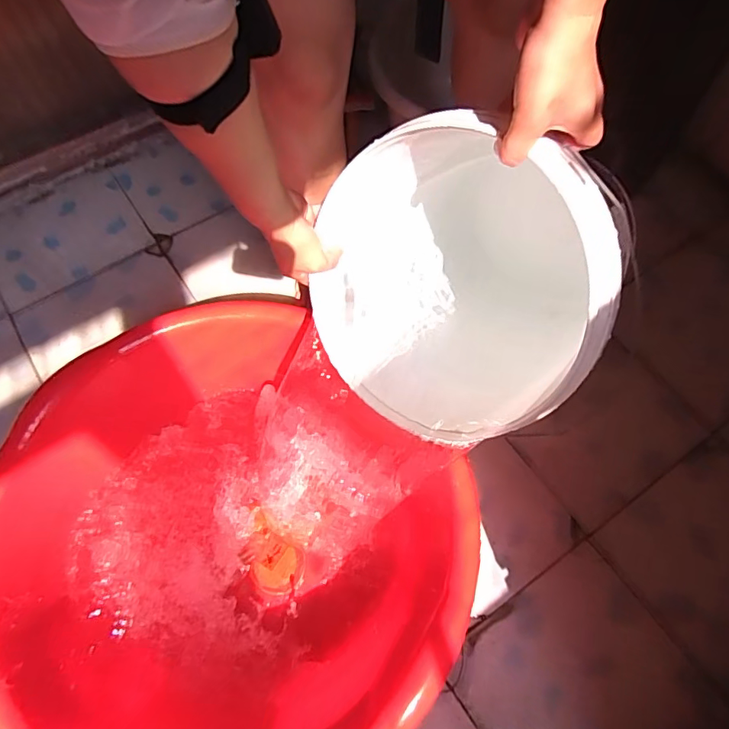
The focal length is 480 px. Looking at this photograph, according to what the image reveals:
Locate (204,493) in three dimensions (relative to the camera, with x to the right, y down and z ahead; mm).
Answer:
(-242, 199, 720)

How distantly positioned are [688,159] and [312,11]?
93.7 cm

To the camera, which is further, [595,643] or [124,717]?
[595,643]

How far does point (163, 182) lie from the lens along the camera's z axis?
3.524 feet

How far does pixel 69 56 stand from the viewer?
96.8cm

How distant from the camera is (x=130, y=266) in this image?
3.181ft

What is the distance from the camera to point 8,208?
1035 millimetres

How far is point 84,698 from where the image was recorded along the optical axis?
51.1 cm

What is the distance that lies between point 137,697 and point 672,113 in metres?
1.080

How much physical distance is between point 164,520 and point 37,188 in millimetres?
796

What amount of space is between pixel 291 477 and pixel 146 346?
0.272 metres

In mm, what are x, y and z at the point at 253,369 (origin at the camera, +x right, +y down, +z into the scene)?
(-176, 11, 766)

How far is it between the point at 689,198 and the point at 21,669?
53.80 inches

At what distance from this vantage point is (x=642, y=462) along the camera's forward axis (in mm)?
791

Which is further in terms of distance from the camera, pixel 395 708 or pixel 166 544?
pixel 166 544

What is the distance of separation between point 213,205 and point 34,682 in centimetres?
86.6

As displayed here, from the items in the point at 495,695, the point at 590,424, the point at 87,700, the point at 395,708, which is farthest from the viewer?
the point at 590,424

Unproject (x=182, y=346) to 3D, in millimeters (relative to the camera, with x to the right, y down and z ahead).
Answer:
(-259, -21, 691)

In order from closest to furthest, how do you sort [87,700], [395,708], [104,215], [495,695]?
[395,708] < [87,700] < [495,695] < [104,215]

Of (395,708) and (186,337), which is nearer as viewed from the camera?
(395,708)

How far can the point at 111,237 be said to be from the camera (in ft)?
3.339

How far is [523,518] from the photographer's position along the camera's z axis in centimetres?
74.1

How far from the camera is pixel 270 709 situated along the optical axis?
58.2 centimetres
